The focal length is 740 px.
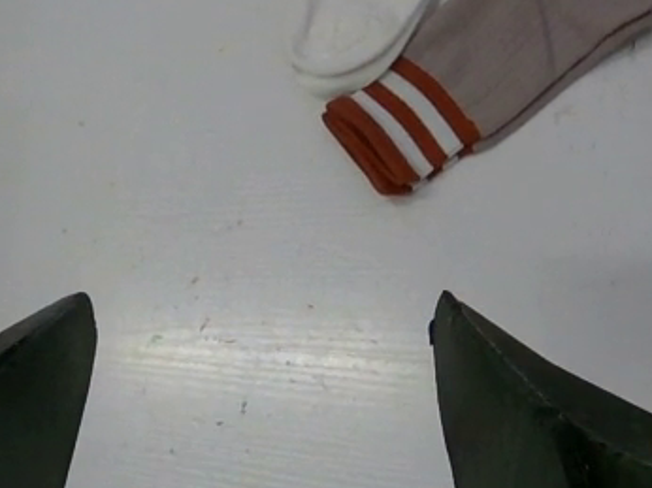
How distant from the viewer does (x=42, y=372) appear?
118mm

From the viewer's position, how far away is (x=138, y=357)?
41.7 cm

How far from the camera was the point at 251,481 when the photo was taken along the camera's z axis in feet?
1.229

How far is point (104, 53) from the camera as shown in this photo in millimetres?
495

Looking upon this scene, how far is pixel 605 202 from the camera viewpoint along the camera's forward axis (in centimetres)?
35.9

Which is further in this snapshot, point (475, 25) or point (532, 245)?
point (475, 25)

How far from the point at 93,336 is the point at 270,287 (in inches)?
10.00

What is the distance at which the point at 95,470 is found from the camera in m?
0.405

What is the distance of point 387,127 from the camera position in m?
0.394

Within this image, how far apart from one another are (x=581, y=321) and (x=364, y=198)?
4.94 inches

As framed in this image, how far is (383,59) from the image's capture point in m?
0.406

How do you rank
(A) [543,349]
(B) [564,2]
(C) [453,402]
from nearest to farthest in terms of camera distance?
1. (C) [453,402]
2. (A) [543,349]
3. (B) [564,2]

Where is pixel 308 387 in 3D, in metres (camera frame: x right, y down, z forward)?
(-0.009, 0.073, 0.380)

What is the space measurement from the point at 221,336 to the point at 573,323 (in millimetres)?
181

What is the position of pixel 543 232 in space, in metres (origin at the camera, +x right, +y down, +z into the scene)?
(0.105, -0.006, 0.364)

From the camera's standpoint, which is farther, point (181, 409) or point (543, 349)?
point (181, 409)

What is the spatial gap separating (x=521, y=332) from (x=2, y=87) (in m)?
0.395

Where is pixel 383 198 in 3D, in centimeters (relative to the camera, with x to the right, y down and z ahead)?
(3.0, -2.4, 39.7)

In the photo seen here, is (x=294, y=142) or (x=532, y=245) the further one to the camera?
(x=294, y=142)

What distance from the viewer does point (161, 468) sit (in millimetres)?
393

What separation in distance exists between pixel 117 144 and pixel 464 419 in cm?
38.9

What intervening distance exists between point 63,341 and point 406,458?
255 mm

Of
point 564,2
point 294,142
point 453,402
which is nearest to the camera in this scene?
point 453,402
